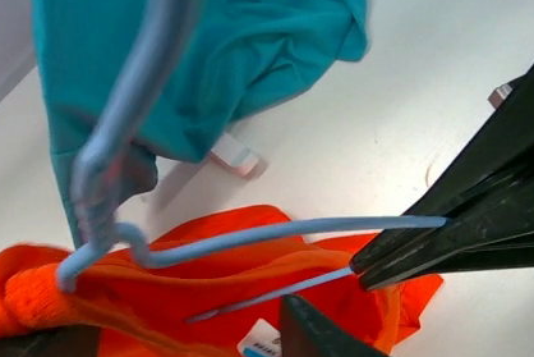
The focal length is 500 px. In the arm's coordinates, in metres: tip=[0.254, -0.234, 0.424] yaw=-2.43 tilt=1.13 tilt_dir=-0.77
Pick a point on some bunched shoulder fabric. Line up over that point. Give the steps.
Bunched shoulder fabric: pixel (26, 296)
Where the gripper would land: (207, 314)
Gap right in the image ≈ -0.023 m
Gap up in the image ≈ -0.005 m (measured parallel to the ground, though from here the point appears above the landing spot)
Image right, in the arm's axes = (cos(yaw), sin(yaw)) = (cos(-2.43), sin(-2.43)) = (-0.757, -0.653)
Image up, in the arm's axes = (-sin(yaw), cos(yaw)) = (0.653, -0.757)
Move = gap right * image right + gap up * image up = -0.023 * (-0.757, -0.653) + (-0.005) * (0.653, -0.757) = (0.014, 0.019) m
New position = tip + move = (0.254, -0.234) + (0.014, 0.019) = (0.268, -0.215) m
Length of the move = sqrt(0.014^2 + 0.019^2) = 0.024 m
Lined up before the move (within 0.02 m)? 0.024 >= 0.02, so no
